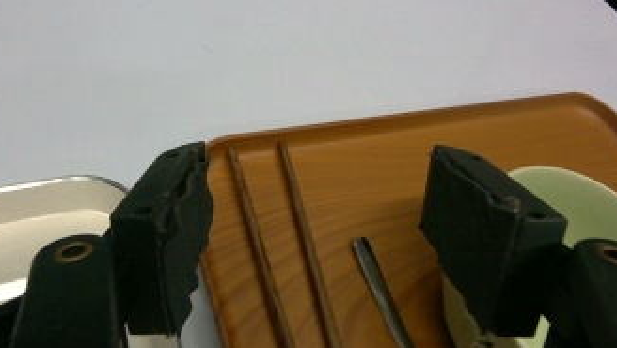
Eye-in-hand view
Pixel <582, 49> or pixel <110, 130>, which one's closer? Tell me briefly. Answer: Pixel <110, 130> is closer to the camera.
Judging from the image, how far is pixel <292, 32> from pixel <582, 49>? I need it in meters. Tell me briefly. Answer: Estimated: 0.337 m.
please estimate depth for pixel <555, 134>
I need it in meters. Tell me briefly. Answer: 0.337 m, roughly.
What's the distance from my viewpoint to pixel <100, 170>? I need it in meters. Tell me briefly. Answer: It's 0.199 m away.
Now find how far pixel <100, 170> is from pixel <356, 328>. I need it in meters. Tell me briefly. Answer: Looks like 0.147 m.
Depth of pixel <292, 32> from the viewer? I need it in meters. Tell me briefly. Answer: Roughly 0.307 m.
